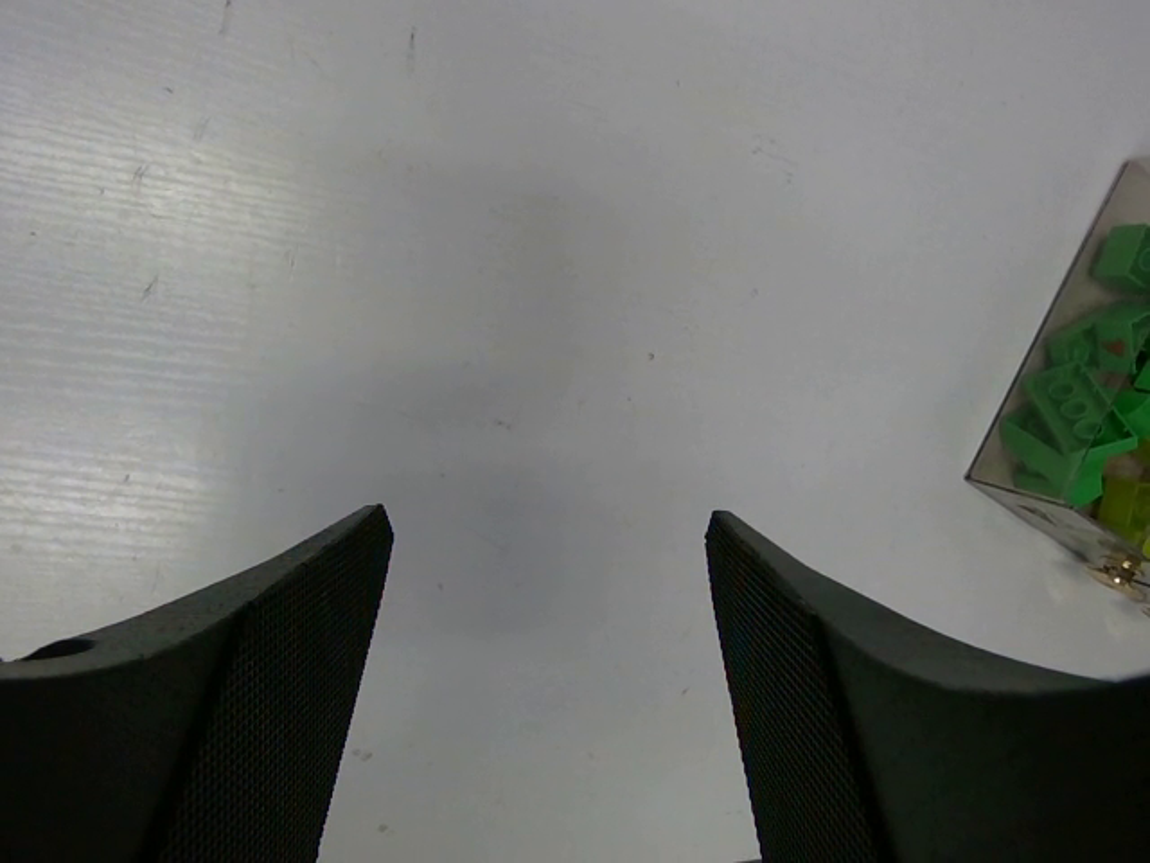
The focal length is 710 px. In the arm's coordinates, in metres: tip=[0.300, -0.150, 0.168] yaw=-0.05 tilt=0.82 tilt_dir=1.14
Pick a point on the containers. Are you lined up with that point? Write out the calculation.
Containers: pixel (1079, 432)
Going straight down, the gripper lands at: (420, 429)
Error right in the image ≈ 0.341 m
Error up in the image ≈ -0.007 m
Image right, in the arm's axes = (cos(yaw), sin(yaw)) = (cos(-0.05), sin(-0.05)) = (0.999, -0.050)
Image up, in the arm's axes = (-sin(yaw), cos(yaw)) = (0.050, 0.999)
Move = error right × image right + error up × image up = 0.341 × (0.999, -0.050) + (-0.007) × (0.050, 0.999) = (0.340, -0.024) m
Goal = tip + move = (0.300, -0.150) + (0.340, -0.024) = (0.640, -0.174) m
Length of the move = √(0.340² + (-0.024)²) = 0.341 m
Lined up (within 0.02 m)? 0.341 ≥ 0.02, so no
